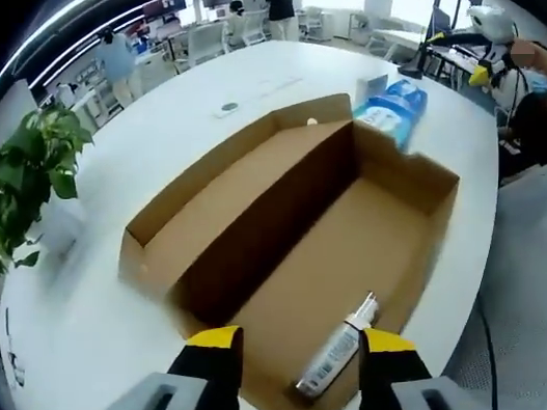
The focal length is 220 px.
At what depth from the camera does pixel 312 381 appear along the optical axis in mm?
143

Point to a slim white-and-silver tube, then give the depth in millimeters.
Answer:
(335, 348), 159 millimeters

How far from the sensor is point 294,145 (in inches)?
10.42

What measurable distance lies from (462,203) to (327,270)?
25.9cm

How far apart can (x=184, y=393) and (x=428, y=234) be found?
0.925 feet

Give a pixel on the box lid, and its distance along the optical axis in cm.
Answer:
(233, 181), 27.0 cm

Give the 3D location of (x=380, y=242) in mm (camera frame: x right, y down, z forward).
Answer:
(130, 44, 242)

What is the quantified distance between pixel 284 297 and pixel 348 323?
0.076m

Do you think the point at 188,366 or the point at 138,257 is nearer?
the point at 188,366

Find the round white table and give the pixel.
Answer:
[74,322]

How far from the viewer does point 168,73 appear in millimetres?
2253

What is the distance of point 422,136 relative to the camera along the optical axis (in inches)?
14.24

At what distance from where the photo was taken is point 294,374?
17.0 centimetres

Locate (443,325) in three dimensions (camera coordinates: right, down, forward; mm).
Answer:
(196, 137, 168)

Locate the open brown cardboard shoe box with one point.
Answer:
(302, 238)

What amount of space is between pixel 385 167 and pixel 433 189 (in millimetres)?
70

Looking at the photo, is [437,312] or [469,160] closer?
[437,312]

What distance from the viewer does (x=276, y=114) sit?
0.357 meters

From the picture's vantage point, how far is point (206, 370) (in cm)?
6.2

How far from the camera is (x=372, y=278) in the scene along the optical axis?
21.7 centimetres

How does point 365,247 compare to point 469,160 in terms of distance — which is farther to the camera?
point 469,160
